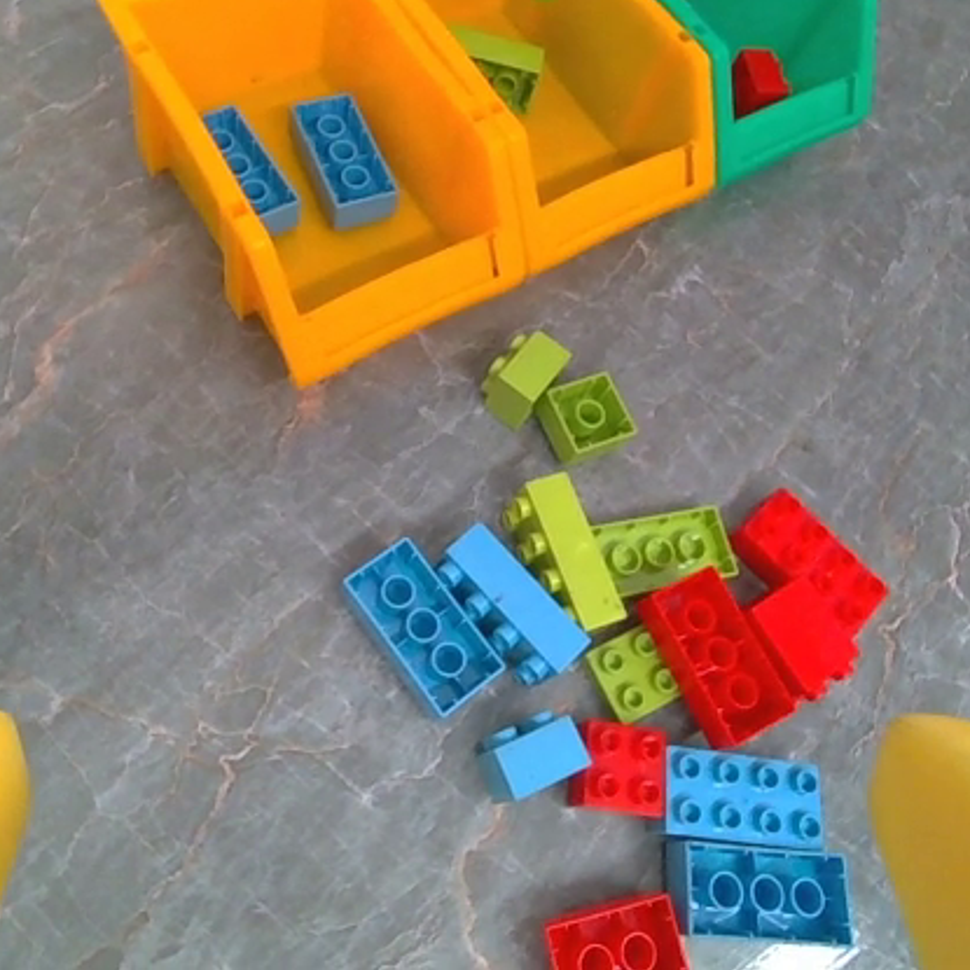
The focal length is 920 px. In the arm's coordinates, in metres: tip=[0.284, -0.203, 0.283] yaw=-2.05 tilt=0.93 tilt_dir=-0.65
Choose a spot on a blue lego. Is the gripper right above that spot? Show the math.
Blue lego: pixel (527, 758)
Spot straight below the gripper: (290, 841)
Error right in the picture ≈ 0.081 m
Error up in the picture ≈ 0.027 m
Picture right, in the arm's axes = (cos(yaw), sin(yaw)) = (cos(-2.05), sin(-2.05)) = (-0.461, -0.887)
Picture up, in the arm's axes = (-sin(yaw), cos(yaw)) = (0.887, -0.461)
Move = error right · picture right + error up · picture up = 0.081 · (-0.461, -0.887) + 0.027 · (0.887, -0.461) = (-0.013, -0.084) m
New position = tip + move = (0.284, -0.203) + (-0.013, -0.084) = (0.271, -0.287) m
Distance to move = √((-0.013)² + (-0.084)²) = 0.085 m
Lined up (within 0.02 m)? 0.085 ≥ 0.02, so no
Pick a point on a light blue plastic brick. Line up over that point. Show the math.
Light blue plastic brick: pixel (403, 601)
Spot straight below the gripper: (290, 841)
Error right in the picture ≈ 0.038 m
Error up in the picture ≈ 0.087 m
Picture right, in the arm's axes = (cos(yaw), sin(yaw)) = (cos(-2.05), sin(-2.05)) = (-0.461, -0.887)
Picture up, in the arm's axes = (-sin(yaw), cos(yaw)) = (0.887, -0.461)
Move = error right · picture right + error up · picture up = 0.038 · (-0.461, -0.887) + 0.087 · (0.887, -0.461) = (0.060, -0.074) m
New position = tip + move = (0.284, -0.203) + (0.060, -0.074) = (0.344, -0.277) m
Distance to move = √(0.060² + (-0.074)²) = 0.095 m
Lined up to begin with (within 0.02 m)? 0.095 ≥ 0.02, so no
